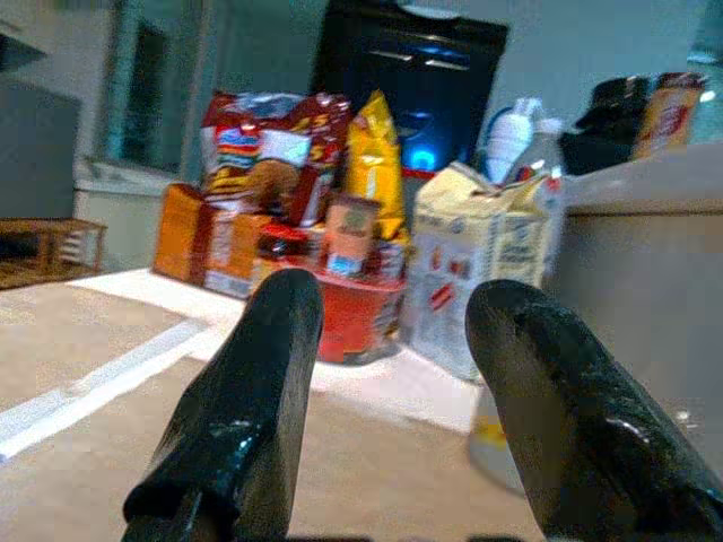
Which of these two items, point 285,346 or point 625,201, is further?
point 625,201

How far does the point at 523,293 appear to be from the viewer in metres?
0.088

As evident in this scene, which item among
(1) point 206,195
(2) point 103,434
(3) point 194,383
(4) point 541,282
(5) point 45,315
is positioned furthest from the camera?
(1) point 206,195

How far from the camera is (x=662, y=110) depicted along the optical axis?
0.501 meters

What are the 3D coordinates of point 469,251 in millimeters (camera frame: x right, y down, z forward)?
(103, -15, 447)

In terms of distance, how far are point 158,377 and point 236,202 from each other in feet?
0.964

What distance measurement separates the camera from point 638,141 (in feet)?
1.703

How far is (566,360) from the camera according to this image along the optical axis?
2.66 inches

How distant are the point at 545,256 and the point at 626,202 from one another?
0.299ft

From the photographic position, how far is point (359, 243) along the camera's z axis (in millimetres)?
455

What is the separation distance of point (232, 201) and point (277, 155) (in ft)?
0.281

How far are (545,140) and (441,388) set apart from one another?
12.35 inches

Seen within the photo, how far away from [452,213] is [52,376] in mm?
372

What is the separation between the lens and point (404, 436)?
324 mm

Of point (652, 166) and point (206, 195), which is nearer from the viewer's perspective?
point (652, 166)

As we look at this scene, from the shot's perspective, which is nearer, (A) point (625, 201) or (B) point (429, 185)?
(A) point (625, 201)

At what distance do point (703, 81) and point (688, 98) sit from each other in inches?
1.01

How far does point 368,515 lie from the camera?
23.4 cm

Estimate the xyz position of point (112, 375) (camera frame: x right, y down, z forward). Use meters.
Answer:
(-0.175, 0.076, 0.320)

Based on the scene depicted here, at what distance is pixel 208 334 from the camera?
1.441 ft

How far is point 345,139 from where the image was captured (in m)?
0.567

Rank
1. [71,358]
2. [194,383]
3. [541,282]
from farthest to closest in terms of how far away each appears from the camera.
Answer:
[541,282] > [71,358] > [194,383]

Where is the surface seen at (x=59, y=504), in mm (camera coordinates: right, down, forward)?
(-131, 103, 199)
